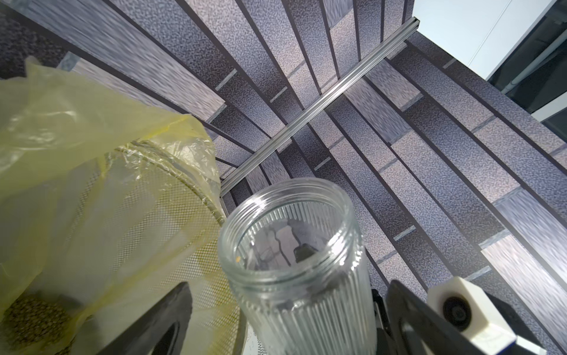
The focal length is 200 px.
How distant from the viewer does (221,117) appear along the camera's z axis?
60.1 centimetres

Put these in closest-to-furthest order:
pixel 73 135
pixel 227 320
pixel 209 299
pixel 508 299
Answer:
pixel 73 135
pixel 227 320
pixel 209 299
pixel 508 299

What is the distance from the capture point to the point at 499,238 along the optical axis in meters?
0.521

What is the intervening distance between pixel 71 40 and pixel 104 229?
297mm

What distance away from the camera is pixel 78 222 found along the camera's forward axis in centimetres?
21.1

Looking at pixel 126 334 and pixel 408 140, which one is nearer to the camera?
pixel 126 334

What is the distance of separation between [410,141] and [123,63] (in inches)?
29.89

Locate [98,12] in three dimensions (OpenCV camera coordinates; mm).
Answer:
(-290, -236, 306)

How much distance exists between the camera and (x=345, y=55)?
26.58 inches

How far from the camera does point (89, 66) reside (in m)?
0.349

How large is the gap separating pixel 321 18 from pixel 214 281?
1.993ft

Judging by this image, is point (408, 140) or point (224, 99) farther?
point (408, 140)

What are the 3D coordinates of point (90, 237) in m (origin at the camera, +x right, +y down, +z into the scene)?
(-0.231, 0.067, 0.233)

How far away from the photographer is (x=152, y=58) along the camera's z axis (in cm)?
39.1

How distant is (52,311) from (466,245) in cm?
85.7

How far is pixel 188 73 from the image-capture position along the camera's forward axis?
45.2cm

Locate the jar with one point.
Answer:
(291,264)

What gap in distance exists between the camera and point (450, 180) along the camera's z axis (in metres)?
0.581
